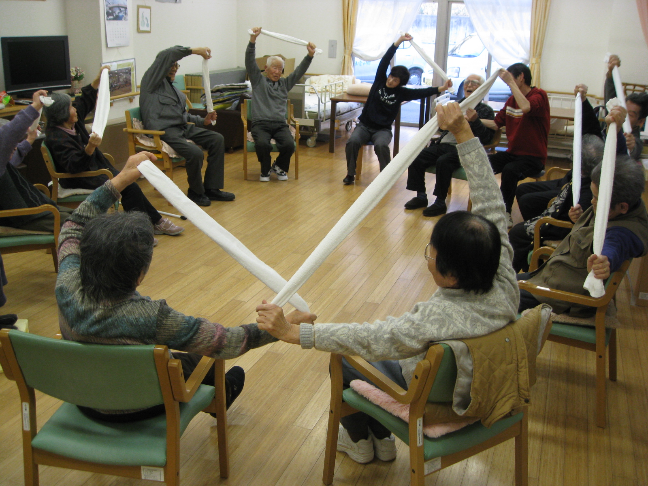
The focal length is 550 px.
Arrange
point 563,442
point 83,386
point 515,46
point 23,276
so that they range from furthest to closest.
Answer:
point 515,46, point 23,276, point 563,442, point 83,386

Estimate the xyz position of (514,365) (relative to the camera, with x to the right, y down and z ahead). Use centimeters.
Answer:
(52, 33, 150)

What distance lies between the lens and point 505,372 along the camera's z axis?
1.49m

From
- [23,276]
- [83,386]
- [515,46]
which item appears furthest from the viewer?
[515,46]

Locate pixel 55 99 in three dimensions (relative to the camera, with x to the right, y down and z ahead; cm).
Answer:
(-177, -95, 363)

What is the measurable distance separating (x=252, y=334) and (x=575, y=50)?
726 centimetres

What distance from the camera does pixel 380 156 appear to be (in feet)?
18.2

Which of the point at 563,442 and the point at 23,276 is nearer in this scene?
the point at 563,442

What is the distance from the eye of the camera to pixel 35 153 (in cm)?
469

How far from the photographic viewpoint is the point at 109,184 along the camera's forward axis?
5.94 feet

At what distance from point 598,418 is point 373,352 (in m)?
1.34

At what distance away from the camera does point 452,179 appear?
609cm

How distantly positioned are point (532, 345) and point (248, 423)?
1.22 metres

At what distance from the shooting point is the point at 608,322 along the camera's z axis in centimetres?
228

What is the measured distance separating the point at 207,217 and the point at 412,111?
25.1ft

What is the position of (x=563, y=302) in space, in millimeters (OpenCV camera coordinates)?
(1026, 254, 2363)

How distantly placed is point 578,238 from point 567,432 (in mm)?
819

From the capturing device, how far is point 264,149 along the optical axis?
18.3 feet

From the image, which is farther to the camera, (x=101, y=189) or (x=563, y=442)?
(x=563, y=442)

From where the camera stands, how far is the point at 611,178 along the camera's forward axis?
225 cm

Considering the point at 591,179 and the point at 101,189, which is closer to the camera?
the point at 101,189

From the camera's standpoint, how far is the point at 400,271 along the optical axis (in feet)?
12.2

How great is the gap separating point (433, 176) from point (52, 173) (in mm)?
3892
